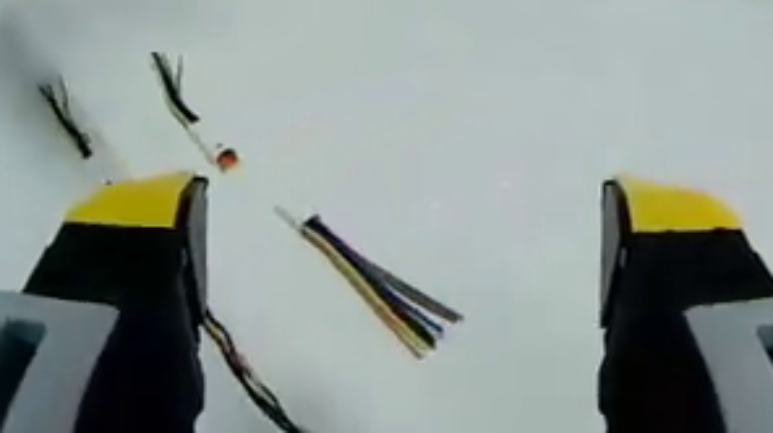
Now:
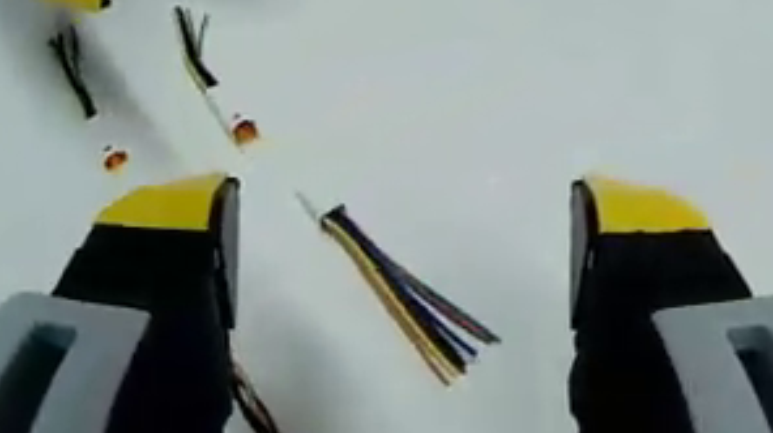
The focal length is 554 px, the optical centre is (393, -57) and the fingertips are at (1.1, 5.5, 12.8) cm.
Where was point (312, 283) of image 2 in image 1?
[295, 283]
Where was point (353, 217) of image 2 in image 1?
[327, 224]
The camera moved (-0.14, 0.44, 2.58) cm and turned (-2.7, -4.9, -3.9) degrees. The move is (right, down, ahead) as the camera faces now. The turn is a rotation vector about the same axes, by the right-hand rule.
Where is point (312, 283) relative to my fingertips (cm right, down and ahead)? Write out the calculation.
In image 1: (295, 283)
Lens distortion: too large to triangulate
Depth ≈ 14.5 cm
Right of the camera ≈ -2.5 cm
Down from the camera ≈ 10.4 cm
Offset = (right, down, depth) - fingertips = (-2.5, 10.4, 14.5) - (1.1, 5.5, 12.8) = (-3.6, 4.9, 1.7) cm
Would closing now pinch that exact spot? no
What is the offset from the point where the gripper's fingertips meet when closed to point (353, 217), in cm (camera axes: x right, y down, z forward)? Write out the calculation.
In image 1: (327, 224)
Lens distortion: too large to triangulate
Depth ≈ 16.7 cm
Right of the camera ≈ -1.3 cm
Down from the camera ≈ 9.1 cm
Offset = (right, down, depth) - fingertips = (-1.3, 9.1, 16.7) - (1.1, 5.5, 12.8) = (-2.4, 3.6, 3.9) cm
Would closing now pinch that exact spot? no
